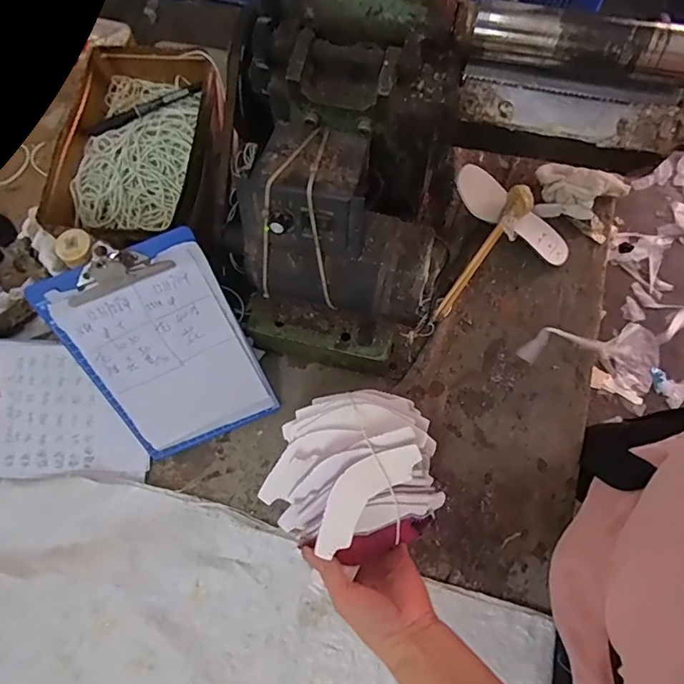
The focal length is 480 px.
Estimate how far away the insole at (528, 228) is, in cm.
56.1
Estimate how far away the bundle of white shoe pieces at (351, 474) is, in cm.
43.7
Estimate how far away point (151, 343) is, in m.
0.455
